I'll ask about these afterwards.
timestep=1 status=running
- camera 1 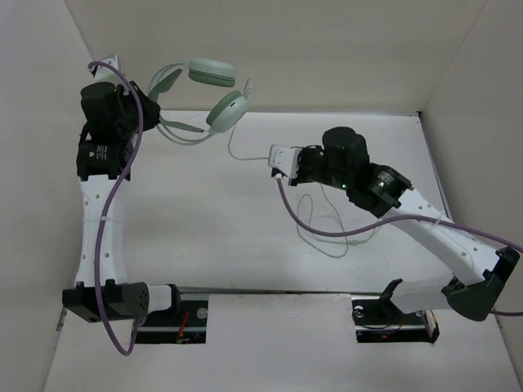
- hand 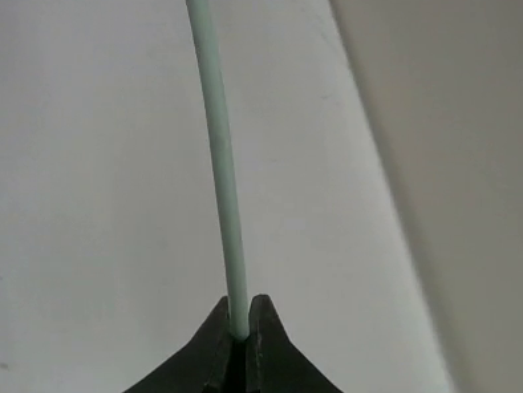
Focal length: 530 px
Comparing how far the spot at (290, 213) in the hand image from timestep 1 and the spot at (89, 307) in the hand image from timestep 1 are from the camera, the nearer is the spot at (89, 307) in the hand image from timestep 1.
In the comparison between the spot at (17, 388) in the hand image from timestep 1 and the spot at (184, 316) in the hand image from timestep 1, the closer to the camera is the spot at (17, 388) in the hand image from timestep 1.
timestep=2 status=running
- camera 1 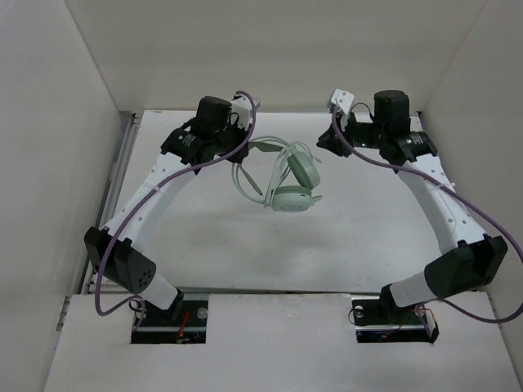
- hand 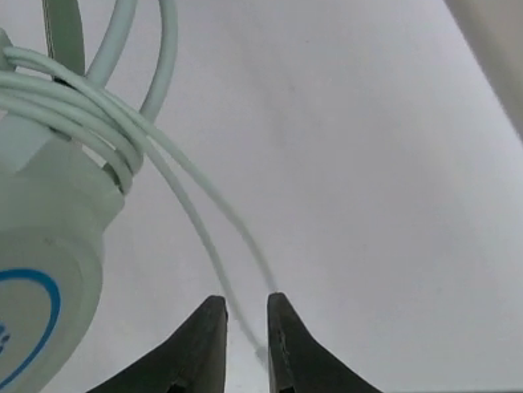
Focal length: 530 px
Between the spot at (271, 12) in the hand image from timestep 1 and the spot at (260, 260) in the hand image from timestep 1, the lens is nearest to the spot at (260, 260) in the hand image from timestep 1.
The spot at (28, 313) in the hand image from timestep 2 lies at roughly 15.6 centimetres from the camera.
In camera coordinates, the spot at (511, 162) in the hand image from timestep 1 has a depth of 57.8 centimetres.
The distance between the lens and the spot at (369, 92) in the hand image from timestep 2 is 54.0 centimetres.
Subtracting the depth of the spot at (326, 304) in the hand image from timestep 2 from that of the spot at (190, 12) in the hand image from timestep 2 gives 8.9 centimetres.
